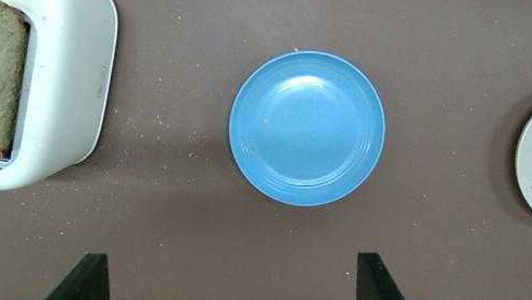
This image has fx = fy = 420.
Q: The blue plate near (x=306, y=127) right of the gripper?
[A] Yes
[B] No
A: [A]
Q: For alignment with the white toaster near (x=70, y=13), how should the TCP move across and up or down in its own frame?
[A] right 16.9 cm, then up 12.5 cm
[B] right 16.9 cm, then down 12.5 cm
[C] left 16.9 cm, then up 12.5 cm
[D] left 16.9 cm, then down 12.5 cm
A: [C]
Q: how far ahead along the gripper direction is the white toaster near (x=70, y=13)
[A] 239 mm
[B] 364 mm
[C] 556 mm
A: [A]
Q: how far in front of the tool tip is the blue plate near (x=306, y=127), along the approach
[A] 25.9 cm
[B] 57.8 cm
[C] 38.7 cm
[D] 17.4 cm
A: [C]
